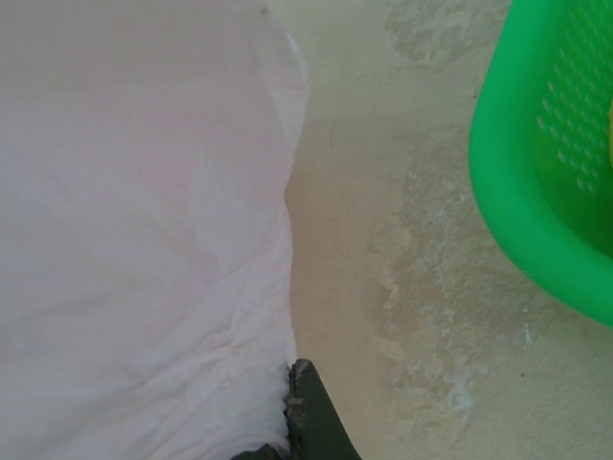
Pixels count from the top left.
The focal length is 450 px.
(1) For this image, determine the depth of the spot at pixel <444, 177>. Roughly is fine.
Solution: 27 cm
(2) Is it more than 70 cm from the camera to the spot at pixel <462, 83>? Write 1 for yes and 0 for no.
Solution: 0
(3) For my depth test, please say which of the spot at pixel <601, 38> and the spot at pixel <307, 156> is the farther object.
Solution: The spot at pixel <307, 156>
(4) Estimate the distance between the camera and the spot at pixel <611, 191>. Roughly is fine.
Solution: 19 cm
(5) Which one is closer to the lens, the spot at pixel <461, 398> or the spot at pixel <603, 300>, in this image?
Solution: The spot at pixel <603, 300>
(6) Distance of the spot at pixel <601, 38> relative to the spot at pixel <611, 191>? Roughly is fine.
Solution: 6 cm
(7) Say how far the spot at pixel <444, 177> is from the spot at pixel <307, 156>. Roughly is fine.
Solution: 11 cm
